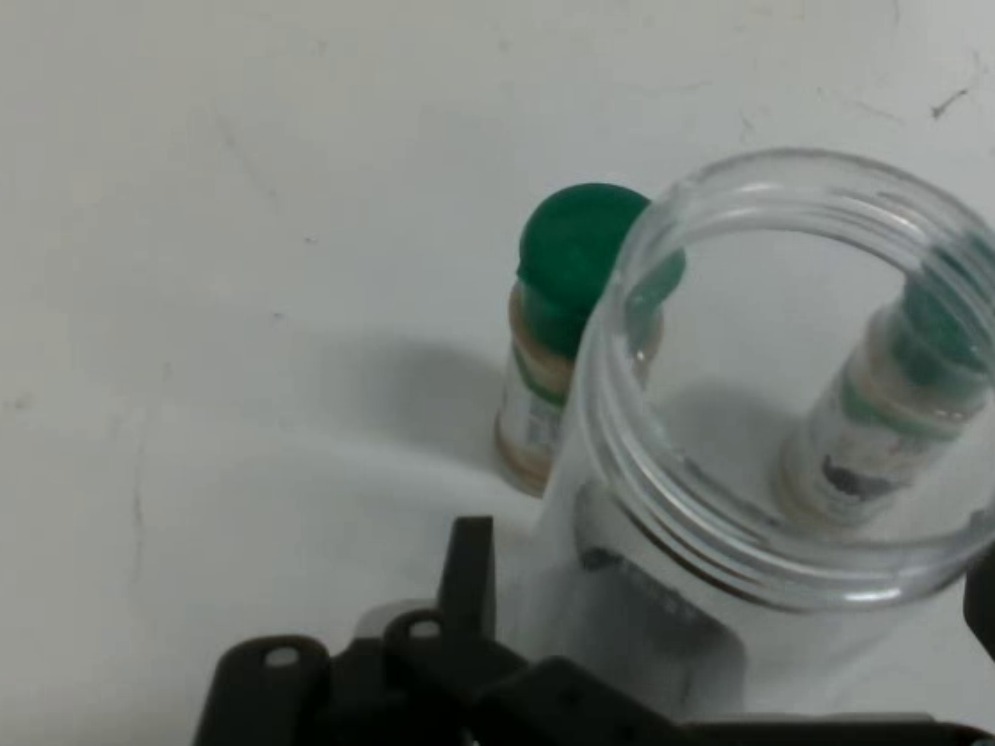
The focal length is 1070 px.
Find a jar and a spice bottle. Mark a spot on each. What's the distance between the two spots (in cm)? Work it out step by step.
Jar: pixel (792, 257), depth ≈ 37.5 cm
Spice bottle: pixel (906, 392), depth ≈ 26.2 cm
Gap in the image plane ≈ 5.1 cm
Depth gap = 37.5 - 26.2 = 11.3 cm
Distance = sqrt(gap in the image plane^2 + depth gap^2) = sqrt(5.1^2 + 11.3^2) = 12.4 cm
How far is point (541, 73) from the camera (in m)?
0.40
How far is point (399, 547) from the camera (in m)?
0.31
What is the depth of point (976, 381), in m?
0.25
